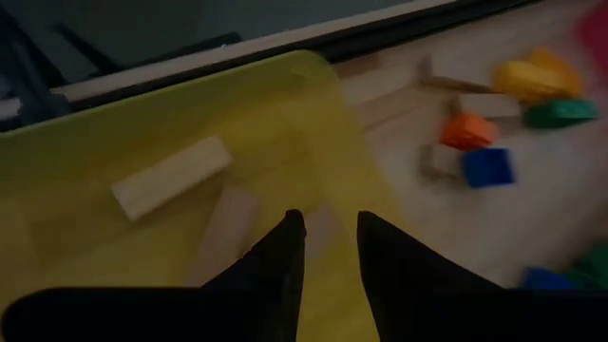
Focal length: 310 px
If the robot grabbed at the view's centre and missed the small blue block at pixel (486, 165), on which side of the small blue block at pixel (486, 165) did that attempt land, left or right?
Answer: left
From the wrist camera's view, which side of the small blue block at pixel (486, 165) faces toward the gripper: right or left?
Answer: left
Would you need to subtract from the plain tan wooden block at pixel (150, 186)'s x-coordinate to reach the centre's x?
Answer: no
